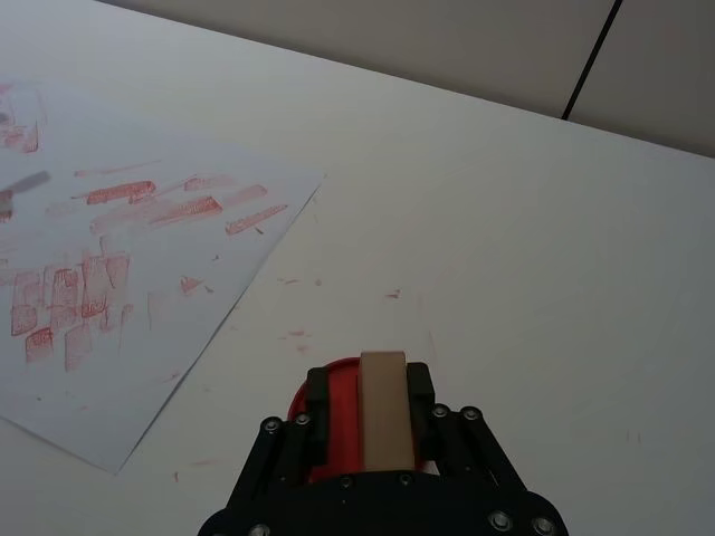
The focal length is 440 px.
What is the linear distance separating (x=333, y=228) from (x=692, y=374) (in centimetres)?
21.6

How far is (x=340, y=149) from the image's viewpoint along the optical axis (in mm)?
323

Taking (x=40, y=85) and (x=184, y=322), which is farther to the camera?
(x=40, y=85)

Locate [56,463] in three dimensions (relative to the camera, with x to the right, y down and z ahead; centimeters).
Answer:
(-13.7, 9.0, 20.1)

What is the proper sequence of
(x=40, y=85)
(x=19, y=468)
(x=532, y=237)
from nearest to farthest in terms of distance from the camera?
(x=19, y=468)
(x=532, y=237)
(x=40, y=85)

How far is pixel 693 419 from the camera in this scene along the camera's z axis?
0.722ft

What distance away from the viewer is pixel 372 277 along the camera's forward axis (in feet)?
0.860

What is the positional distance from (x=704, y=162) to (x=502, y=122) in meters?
0.144

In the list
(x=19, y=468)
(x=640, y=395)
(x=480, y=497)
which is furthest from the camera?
(x=640, y=395)

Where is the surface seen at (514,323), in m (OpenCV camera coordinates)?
(0.091, 0.031, 0.248)

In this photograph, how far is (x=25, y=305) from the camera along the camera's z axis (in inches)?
9.69

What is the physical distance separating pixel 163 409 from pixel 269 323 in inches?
2.66

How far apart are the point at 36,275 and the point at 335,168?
19.8cm

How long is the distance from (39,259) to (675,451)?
362 mm

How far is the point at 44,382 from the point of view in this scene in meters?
0.222

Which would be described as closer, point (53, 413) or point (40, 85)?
point (53, 413)

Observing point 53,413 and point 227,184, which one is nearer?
point 53,413

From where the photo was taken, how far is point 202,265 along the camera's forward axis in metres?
0.264

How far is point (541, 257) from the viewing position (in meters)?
0.271

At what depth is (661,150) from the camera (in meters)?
0.321

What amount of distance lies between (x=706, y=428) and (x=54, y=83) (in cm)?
49.9

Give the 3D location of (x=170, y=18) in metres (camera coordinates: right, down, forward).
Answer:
(-0.182, -0.248, 0.433)

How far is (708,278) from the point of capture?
0.263 meters
